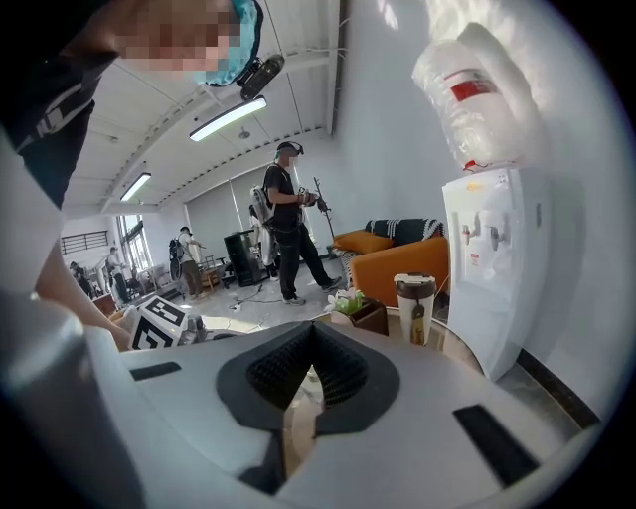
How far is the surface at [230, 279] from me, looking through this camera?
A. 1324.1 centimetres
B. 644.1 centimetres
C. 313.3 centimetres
C. 313.3 centimetres

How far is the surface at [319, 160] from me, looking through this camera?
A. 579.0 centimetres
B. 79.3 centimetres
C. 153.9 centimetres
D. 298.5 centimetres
D. 298.5 centimetres

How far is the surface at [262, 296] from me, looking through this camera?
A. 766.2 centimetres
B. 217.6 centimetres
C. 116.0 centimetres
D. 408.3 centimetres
B. 217.6 centimetres

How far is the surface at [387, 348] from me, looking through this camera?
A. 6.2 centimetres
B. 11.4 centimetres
A. 6.2 centimetres

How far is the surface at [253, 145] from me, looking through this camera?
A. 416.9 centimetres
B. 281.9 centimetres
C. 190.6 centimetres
B. 281.9 centimetres

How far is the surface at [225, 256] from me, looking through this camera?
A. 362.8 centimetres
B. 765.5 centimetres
A. 362.8 centimetres

